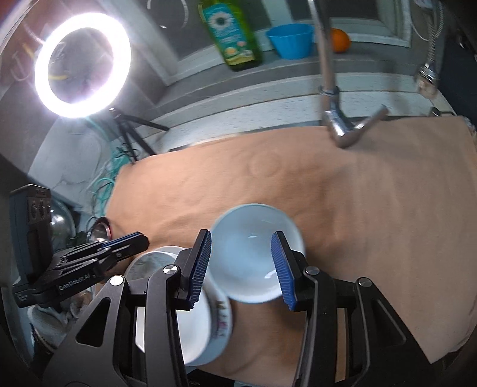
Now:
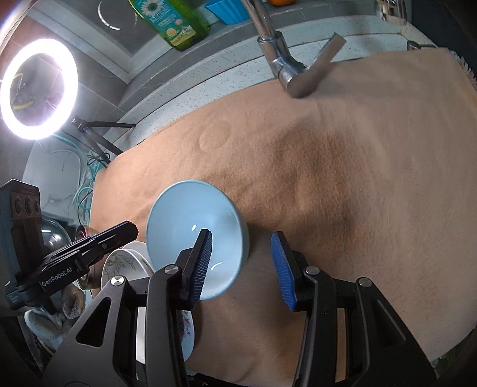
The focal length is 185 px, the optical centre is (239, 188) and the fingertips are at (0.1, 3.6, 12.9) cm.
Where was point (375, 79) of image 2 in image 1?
[401, 140]
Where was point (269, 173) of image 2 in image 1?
[314, 206]
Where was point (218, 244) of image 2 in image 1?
[259, 259]
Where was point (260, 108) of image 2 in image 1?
[310, 150]
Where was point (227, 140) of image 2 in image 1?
[278, 171]
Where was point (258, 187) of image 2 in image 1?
[304, 216]
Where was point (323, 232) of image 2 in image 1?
[348, 257]
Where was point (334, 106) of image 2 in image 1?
[368, 160]
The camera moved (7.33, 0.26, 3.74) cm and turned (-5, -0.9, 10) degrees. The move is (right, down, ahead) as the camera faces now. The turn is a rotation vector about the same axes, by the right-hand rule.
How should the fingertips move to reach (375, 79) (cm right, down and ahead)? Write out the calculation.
In image 1: (401, 140)
Lens distortion: too large to triangulate
Estimated depth ~ 15.7 cm
Right of the camera ~ 17.6 cm
Down from the camera ~ -14.2 cm
From the fingertips = (right, down, depth) - fingertips = (17.6, -14.2, 15.7) - (0.1, 3.6, 12.9) = (17.5, -17.8, 2.8) cm
Is that point where the fingertips would close? no
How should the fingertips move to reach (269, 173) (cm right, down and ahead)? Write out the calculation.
In image 1: (314, 206)
Lens distortion: too large to triangulate
Estimated depth ~ 19.7 cm
Right of the camera = (x - centre x) * depth / focal length = (269 - 239) * 19.7 / 185 = 3.2 cm
Down from the camera = (y - centre y) * depth / focal length = (173 - 188) * 19.7 / 185 = -1.6 cm
From the fingertips = (right, down, depth) - fingertips = (3.2, -1.6, 19.7) - (0.1, 3.6, 12.9) = (3.1, -5.2, 6.8) cm
Is that point where the fingertips would close? no
